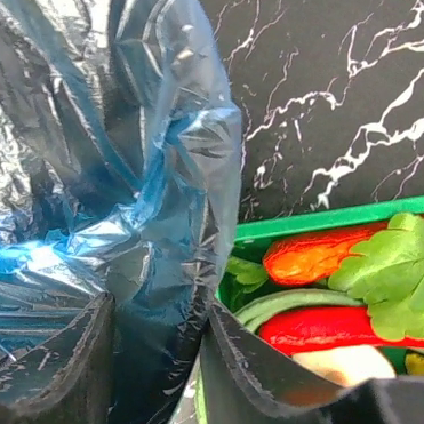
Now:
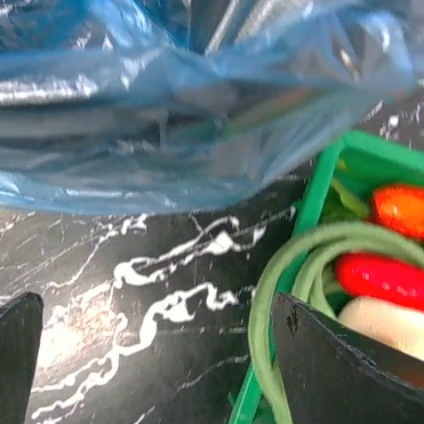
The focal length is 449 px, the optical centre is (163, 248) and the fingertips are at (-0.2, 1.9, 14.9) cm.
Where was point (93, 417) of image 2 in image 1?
out of view
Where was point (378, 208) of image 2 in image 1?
[271, 273]
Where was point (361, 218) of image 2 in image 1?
[260, 289]
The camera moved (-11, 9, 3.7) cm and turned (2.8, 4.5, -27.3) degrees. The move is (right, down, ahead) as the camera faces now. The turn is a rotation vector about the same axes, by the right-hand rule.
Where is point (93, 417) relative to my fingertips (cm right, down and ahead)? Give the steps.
In image 1: out of view, so can't triangulate
Depth ≈ 34.4 cm
Right of the camera ≈ -5.4 cm
Down from the camera ≈ 13.1 cm
From the fingertips = (right, down, depth) − fingertips = (-5.4, 13.1, 34.4) − (-0.2, 1.9, 14.9) = (-5.2, 11.2, 19.5) cm
Would closing now pinch that exact spot? no
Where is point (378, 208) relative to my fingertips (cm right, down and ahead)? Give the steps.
In image 1: (271, 273)
Lens distortion: small
Without the rotation = (271, 273) rotated by (-2.8, -4.5, 27.3) degrees = (208, 332)
Parallax in x = 208 − 378 = -170 px
Pixels from centre = 208 − 163 = 45 px
Depth = (focal length × move right − pixels from centre × move ahead) / parallax = (449 × (-11) − 45 × 3.7) / (-170) = (-4939 − 166.5) / (-170) = -5105.5 / (-170) = 30.0 cm
Right of the camera ≈ 14.6 cm
Down from the camera ≈ -2.7 cm
From the fingertips = (right, down, depth) − fingertips = (14.6, -2.7, 30.0) − (-0.2, 1.9, 14.9) = (14.8, -4.6, 15.1) cm
Would closing now pinch that exact spot? no
